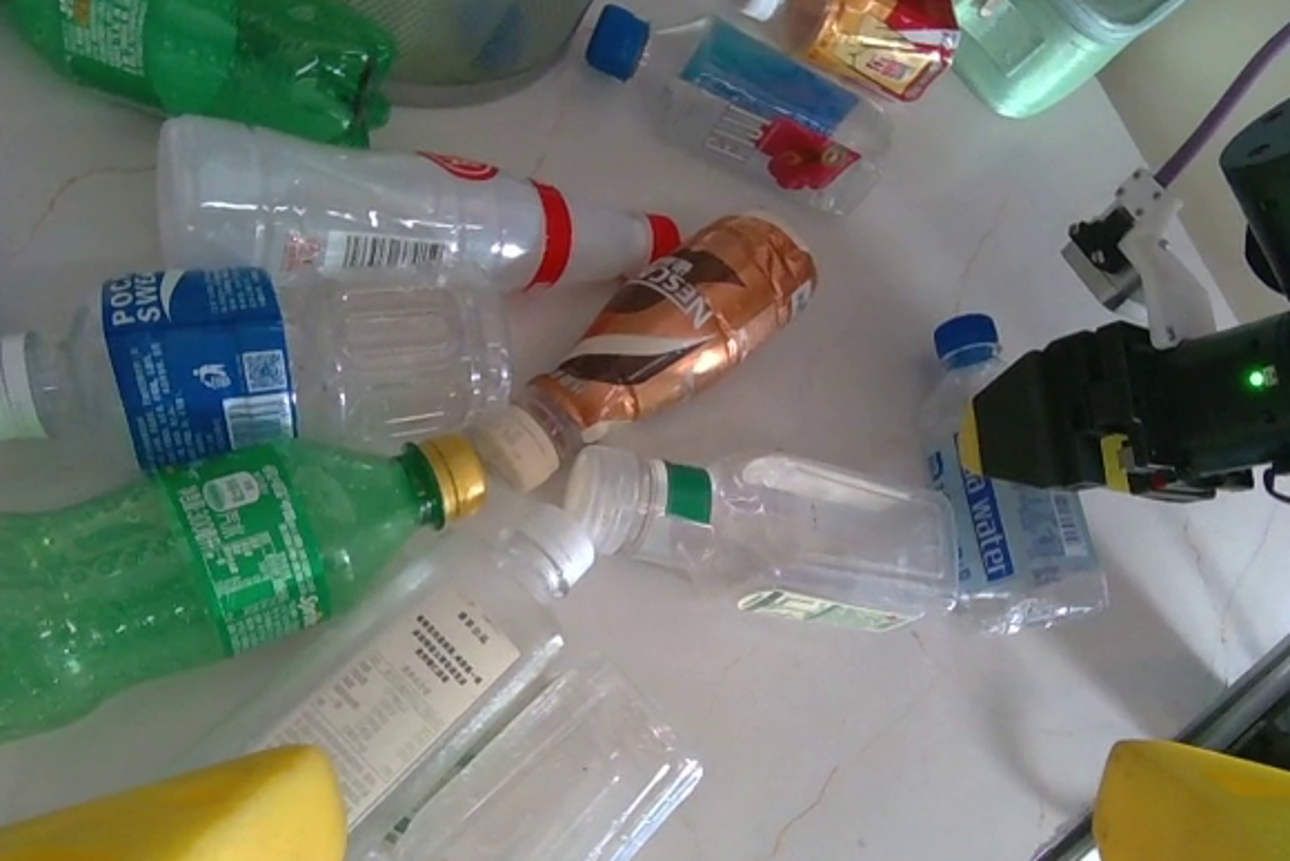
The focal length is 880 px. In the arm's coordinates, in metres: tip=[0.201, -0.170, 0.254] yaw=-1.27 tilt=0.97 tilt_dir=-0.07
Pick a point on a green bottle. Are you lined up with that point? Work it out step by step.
Green bottle: at (172, 575)
Where the gripper would land, going straight down: (409, 838)
Offset right in the image ≈ -0.074 m
Offset up in the image ≈ 0.065 m
Image right, in the arm's axes = (cos(yaw), sin(yaw)) = (cos(-1.27), sin(-1.27)) = (0.296, -0.955)
Image up, in the arm's axes = (-sin(yaw), cos(yaw)) = (0.955, 0.296)
Move = offset right × image right + offset up × image up = -0.074 × (0.296, -0.955) + 0.065 × (0.955, 0.296) = (0.040, 0.090) m
Target = tip + move = (0.201, -0.170) + (0.040, 0.090) = (0.241, -0.080) m
Length of the move = √(0.040² + 0.090²) = 0.098 m
Lined up (within 0.02 m)? 0.098 ≥ 0.02, so no
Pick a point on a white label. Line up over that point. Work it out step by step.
White label: at (388, 704)
Where the gripper would land, going straight down: (409, 838)
Offset right in the image ≈ -0.013 m
Offset up in the image ≈ 0.035 m
Image right, in the arm's axes = (cos(yaw), sin(yaw)) = (cos(-1.27), sin(-1.27)) = (0.296, -0.955)
Image up, in the arm's axes = (-sin(yaw), cos(yaw)) = (0.955, 0.296)
Move = offset right × image right + offset up × image up = -0.013 × (0.296, -0.955) + 0.035 × (0.955, 0.296) = (0.030, 0.023) m
Target = tip + move = (0.201, -0.170) + (0.030, 0.023) = (0.231, -0.147) m
Length of the move = √(0.030² + 0.023²) = 0.038 m
Lined up to begin with (within 0.02 m)? 0.038 ≥ 0.02, so no
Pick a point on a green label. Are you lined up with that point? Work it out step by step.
Green label: at (241, 515)
Where the gripper would land, going straight down: (409, 838)
Offset right in the image ≈ -0.060 m
Offset up in the image ≈ 0.084 m
Image right, in the arm's axes = (cos(yaw), sin(yaw)) = (cos(-1.27), sin(-1.27)) = (0.296, -0.955)
Image up, in the arm's axes = (-sin(yaw), cos(yaw)) = (0.955, 0.296)
Move = offset right × image right + offset up × image up = -0.060 × (0.296, -0.955) + 0.084 × (0.955, 0.296) = (0.062, 0.082) m
Target = tip + move = (0.201, -0.170) + (0.062, 0.082) = (0.263, -0.088) m
Length of the move = √(0.062² + 0.082²) = 0.103 m
Lined up (within 0.02 m)? 0.103 ≥ 0.02, so no
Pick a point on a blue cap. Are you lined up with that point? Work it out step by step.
Blue cap: at (621, 36)
Where the gripper would land, going straight down: (409, 838)
Offset right in the image ≈ 0.052 m
Offset up in the image ≈ 0.354 m
Image right, in the arm's axes = (cos(yaw), sin(yaw)) = (cos(-1.27), sin(-1.27)) = (0.296, -0.955)
Image up, in the arm's axes = (-sin(yaw), cos(yaw)) = (0.955, 0.296)
Move = offset right × image right + offset up × image up = 0.052 × (0.296, -0.955) + 0.354 × (0.955, 0.296) = (0.353, 0.055) m
Target = tip + move = (0.201, -0.170) + (0.353, 0.055) = (0.554, -0.115) m
Length of the move = √(0.353² + 0.055²) = 0.357 m
Lined up (within 0.02 m)? 0.357 ≥ 0.02, so no
